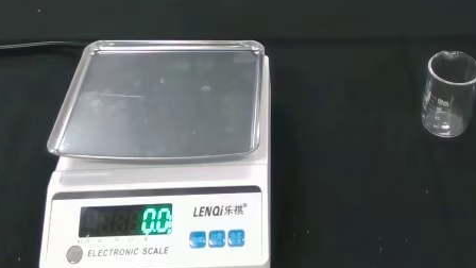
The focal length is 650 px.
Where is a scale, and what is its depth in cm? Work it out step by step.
Position in the image: (159, 172)
Edge pixels: (57, 162), (269, 162)
Apparent size = 269 - 57 = 212 px
True size ~ 18.6 cm
Distance from the camera = focal length * true size / apparent size = 650 * 18.6 / 212 = 57.0 cm
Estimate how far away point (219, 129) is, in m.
0.593
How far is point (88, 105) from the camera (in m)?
0.612
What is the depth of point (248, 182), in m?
0.566
